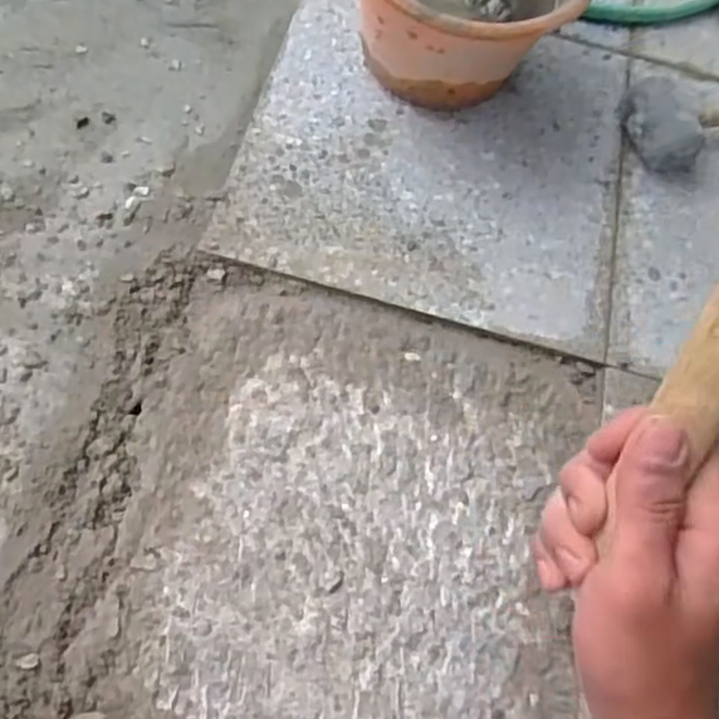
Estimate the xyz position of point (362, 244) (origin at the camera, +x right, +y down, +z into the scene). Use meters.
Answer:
(0.002, -0.109, 0.735)

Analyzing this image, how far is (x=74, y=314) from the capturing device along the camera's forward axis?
666 millimetres

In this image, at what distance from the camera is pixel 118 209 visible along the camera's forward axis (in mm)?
712

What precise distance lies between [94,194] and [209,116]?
141 mm

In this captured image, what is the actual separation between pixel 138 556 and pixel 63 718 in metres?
0.116

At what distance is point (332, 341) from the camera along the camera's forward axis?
0.701 m

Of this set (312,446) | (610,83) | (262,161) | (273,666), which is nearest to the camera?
(273,666)

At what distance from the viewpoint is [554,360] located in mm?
730

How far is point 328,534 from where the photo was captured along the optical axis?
0.635 meters

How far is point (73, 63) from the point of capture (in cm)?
77.3

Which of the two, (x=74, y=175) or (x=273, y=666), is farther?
(x=74, y=175)

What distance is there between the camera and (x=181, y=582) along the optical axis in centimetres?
60.3

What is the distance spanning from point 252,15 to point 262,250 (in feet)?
0.991

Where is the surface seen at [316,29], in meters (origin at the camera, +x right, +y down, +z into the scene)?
(-0.048, -0.360, 0.836)

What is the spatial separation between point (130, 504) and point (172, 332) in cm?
15.1

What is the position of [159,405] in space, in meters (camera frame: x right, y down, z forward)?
(-0.168, 0.037, 0.653)

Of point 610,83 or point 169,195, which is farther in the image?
point 610,83

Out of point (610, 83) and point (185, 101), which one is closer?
point (185, 101)

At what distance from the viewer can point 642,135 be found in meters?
0.800

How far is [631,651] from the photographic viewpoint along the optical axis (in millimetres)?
321

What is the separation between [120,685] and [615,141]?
68.7 centimetres

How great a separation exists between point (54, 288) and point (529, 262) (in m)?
0.436

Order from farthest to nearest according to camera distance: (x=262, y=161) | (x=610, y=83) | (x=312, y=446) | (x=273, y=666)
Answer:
(x=610, y=83) → (x=262, y=161) → (x=312, y=446) → (x=273, y=666)
